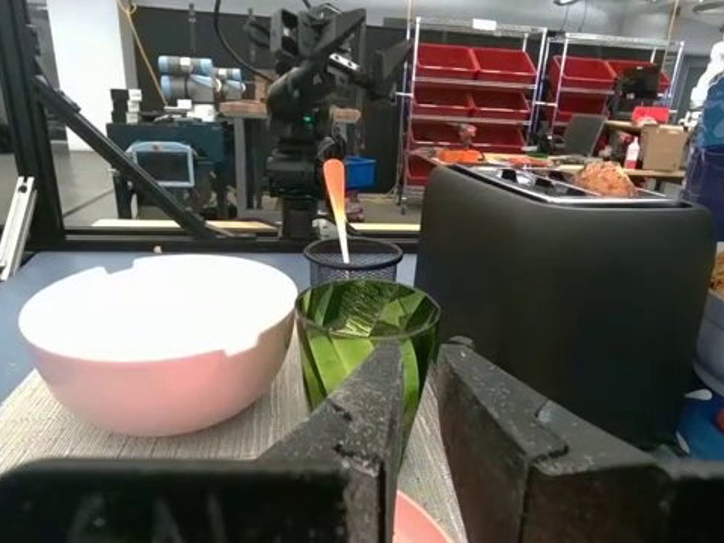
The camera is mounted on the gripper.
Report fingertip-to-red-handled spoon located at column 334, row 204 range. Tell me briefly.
approx 38.3 cm

